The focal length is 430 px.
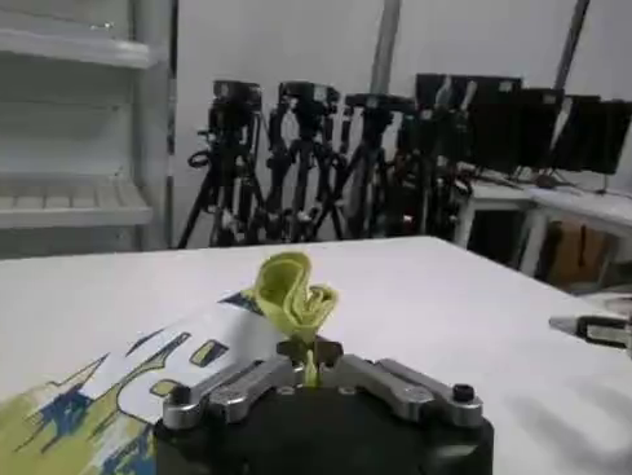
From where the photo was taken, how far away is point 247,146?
3.685ft

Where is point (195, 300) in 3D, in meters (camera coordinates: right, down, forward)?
(-0.141, 0.074, 0.488)

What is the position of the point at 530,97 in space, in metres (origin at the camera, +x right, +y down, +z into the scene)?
(0.828, -0.541, 1.723)

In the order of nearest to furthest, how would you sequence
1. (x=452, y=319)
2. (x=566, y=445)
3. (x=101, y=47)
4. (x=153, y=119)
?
1. (x=566, y=445)
2. (x=452, y=319)
3. (x=101, y=47)
4. (x=153, y=119)

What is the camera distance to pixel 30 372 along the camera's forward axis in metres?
0.33

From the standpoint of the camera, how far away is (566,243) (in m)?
2.62

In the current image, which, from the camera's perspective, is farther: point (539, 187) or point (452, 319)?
point (539, 187)

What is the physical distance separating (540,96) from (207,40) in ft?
4.25

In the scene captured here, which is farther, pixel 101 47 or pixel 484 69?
pixel 484 69

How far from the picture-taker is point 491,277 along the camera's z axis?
716 millimetres

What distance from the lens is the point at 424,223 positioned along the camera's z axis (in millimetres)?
1621

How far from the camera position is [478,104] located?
69.04 inches

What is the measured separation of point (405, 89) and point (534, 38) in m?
0.91

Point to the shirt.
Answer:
(299, 297)

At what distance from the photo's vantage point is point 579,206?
1624 mm

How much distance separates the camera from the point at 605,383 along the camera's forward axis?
0.45 metres

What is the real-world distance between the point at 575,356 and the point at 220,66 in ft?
4.79

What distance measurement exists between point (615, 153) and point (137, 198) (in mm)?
2031
